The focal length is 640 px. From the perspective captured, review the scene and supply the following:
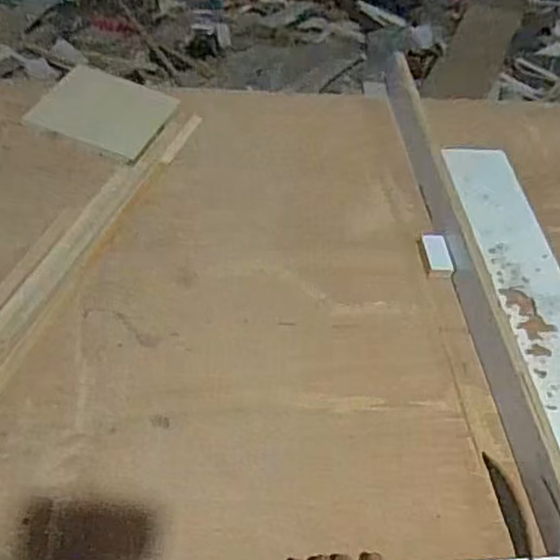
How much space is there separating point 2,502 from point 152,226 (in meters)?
0.381

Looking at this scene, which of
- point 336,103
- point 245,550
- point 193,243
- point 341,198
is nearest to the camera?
point 245,550

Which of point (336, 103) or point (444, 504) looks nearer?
point (444, 504)

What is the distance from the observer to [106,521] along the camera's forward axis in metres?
0.584

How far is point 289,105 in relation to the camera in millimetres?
1041

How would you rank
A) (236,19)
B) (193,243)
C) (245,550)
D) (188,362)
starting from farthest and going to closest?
1. (236,19)
2. (193,243)
3. (188,362)
4. (245,550)

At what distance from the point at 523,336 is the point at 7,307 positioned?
1.968 ft

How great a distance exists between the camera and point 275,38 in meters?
2.393

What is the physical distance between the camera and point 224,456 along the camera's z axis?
64.9cm

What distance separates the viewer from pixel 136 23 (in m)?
2.342

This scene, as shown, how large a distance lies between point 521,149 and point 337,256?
39.6 centimetres

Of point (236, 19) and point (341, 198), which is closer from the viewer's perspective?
point (341, 198)

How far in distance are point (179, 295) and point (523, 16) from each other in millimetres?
2365

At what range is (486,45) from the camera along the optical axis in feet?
8.027

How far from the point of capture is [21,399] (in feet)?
2.090

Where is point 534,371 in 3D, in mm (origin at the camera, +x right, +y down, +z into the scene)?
(290, 105, 748)

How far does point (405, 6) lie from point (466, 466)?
7.841 ft

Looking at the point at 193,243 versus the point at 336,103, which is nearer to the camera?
the point at 193,243

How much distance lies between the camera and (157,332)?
727 millimetres

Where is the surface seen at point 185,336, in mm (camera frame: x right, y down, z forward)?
(-108, 66, 729)

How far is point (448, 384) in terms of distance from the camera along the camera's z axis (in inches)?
29.17

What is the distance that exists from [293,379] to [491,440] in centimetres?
22.4

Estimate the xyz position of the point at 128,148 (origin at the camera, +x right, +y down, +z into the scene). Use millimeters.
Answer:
(-211, -181, 894)
